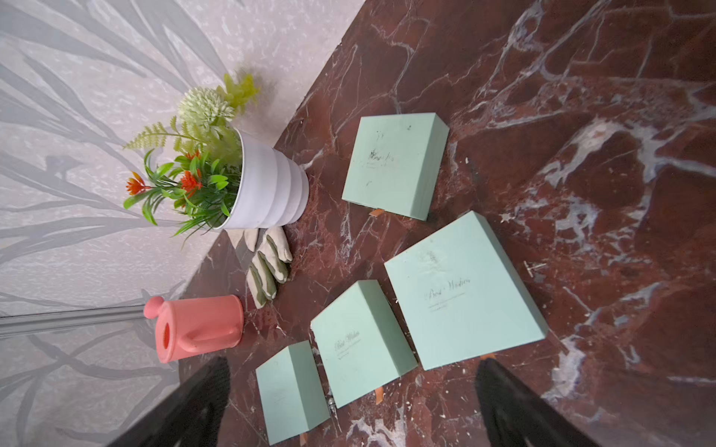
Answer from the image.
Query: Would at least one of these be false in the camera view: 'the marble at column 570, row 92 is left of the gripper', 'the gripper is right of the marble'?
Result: yes
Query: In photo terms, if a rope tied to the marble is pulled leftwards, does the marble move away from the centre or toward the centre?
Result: toward the centre
